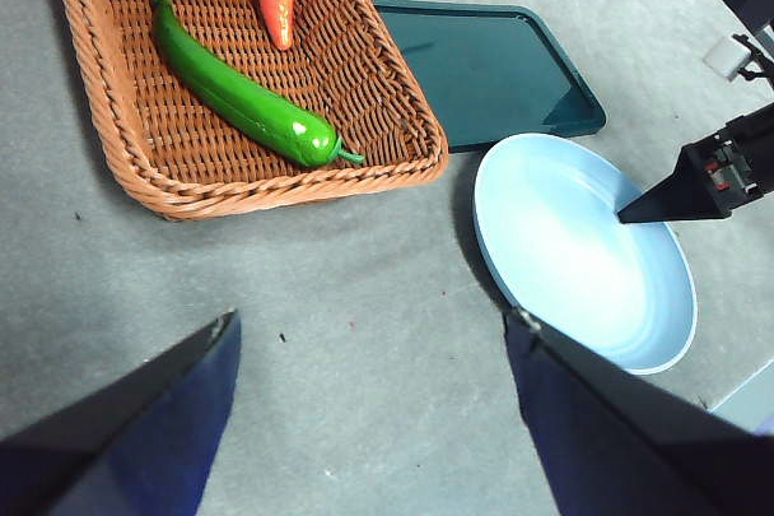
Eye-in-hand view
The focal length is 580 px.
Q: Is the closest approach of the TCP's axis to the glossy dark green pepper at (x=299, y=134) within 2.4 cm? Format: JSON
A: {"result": false}
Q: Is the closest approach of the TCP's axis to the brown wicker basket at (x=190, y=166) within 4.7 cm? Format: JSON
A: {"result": false}
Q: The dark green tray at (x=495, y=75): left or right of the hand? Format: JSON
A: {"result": "right"}
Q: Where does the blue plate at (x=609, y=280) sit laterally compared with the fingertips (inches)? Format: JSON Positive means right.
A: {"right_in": 7.0}
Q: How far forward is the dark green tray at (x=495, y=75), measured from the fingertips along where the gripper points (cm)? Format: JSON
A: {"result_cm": 43.5}
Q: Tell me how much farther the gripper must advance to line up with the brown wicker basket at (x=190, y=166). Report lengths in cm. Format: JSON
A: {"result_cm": 21.2}
